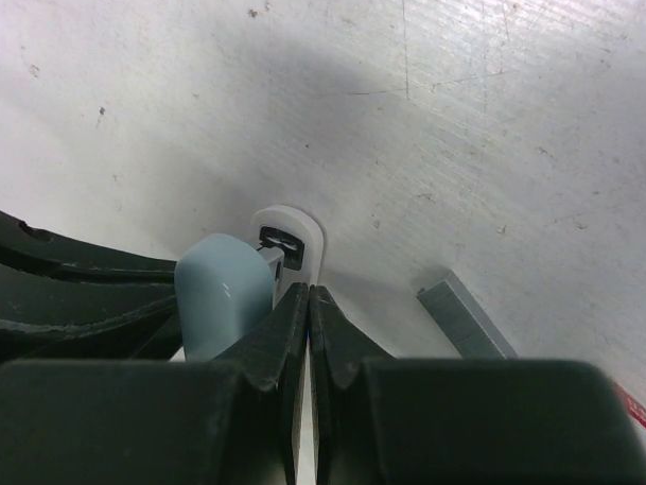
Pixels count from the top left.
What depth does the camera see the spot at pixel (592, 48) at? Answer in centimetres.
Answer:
~10.1 cm
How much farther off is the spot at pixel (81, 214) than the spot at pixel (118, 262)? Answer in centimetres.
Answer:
~10.2 cm
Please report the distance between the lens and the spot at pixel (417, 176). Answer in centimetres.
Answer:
~13.1 cm
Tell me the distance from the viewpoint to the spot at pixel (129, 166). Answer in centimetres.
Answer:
~19.6 cm
